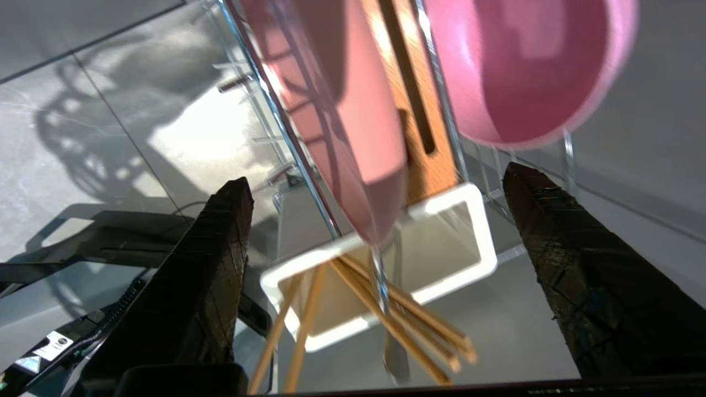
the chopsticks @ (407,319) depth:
0.248m
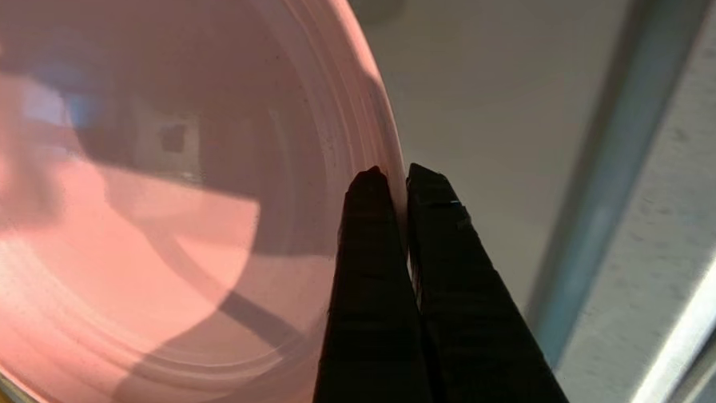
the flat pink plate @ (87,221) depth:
0.216m
